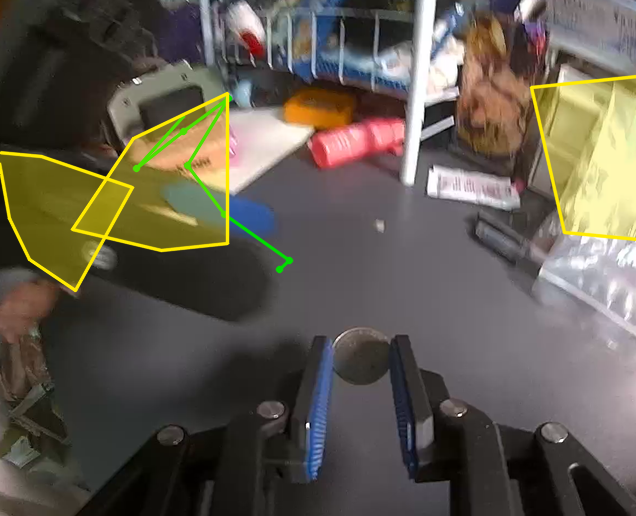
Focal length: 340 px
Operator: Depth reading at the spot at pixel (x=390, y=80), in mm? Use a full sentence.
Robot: The z-distance from the camera to the spot at pixel (x=390, y=80) is 256 millimetres.
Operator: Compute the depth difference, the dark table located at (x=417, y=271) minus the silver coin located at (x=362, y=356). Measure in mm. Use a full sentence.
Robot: Taking the silver coin located at (x=362, y=356) as the reference, the dark table located at (x=417, y=271) is farther away by 84 millimetres.
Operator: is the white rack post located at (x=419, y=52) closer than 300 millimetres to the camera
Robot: Yes.
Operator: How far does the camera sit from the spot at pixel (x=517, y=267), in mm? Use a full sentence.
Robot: The range from the camera to the spot at pixel (x=517, y=267) is 209 millimetres.
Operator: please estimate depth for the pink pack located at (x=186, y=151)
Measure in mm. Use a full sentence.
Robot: Relative to the camera, the pink pack located at (x=186, y=151) sits at a depth of 292 millimetres.
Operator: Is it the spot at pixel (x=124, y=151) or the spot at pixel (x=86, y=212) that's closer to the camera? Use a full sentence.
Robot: In this photo, of the spot at pixel (x=124, y=151) and the spot at pixel (x=86, y=212), the one closer to the camera is the spot at pixel (x=86, y=212).
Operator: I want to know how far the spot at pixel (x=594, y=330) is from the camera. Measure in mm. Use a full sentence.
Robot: The scene depth at the spot at pixel (x=594, y=330) is 162 millimetres.
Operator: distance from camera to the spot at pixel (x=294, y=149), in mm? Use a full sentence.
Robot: From the viewpoint of this photo, the spot at pixel (x=294, y=149) is 343 millimetres away.
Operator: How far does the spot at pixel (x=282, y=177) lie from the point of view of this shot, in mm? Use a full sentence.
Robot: From the lens, the spot at pixel (x=282, y=177) is about 304 millimetres away.
